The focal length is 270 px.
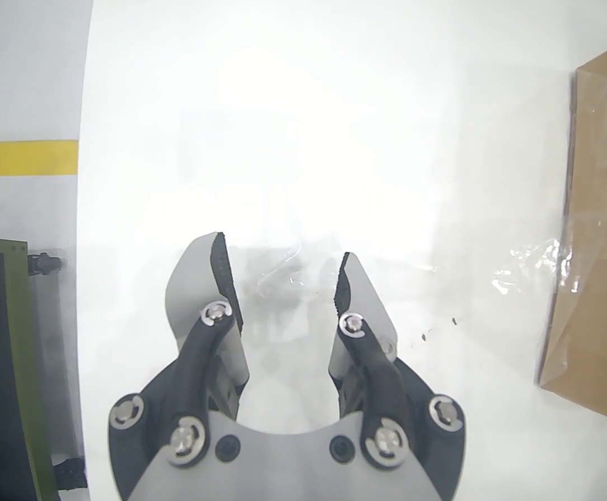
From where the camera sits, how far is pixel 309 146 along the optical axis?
0.158 metres

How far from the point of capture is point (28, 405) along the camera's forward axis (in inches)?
20.05

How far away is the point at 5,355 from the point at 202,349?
2.521ft

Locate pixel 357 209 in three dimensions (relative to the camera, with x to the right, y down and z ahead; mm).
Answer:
(32, -25, 162)

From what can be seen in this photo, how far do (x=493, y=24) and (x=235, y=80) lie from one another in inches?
7.27

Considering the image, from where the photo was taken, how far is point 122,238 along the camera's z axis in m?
0.139

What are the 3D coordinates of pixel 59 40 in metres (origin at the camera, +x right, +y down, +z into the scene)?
(-0.717, -0.624, 0.698)

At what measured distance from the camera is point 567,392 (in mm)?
162

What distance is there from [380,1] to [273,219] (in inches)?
6.13

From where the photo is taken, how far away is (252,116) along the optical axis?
15.3 cm

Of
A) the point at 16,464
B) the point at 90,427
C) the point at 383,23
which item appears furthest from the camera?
the point at 16,464

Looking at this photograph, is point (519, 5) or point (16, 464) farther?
point (16, 464)

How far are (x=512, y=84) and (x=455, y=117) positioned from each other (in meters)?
0.055

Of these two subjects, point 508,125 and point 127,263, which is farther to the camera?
point 508,125

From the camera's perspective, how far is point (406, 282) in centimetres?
16.7

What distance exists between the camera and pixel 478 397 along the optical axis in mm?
175

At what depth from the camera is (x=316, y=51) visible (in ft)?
0.526

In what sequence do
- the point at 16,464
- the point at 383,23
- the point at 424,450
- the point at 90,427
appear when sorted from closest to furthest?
the point at 424,450, the point at 90,427, the point at 383,23, the point at 16,464

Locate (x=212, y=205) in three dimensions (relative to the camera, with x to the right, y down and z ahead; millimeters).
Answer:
(-51, -25, 148)

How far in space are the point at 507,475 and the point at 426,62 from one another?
291 millimetres

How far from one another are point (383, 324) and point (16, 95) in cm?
113.8

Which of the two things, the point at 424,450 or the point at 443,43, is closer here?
the point at 424,450

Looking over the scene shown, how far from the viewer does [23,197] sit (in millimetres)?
666
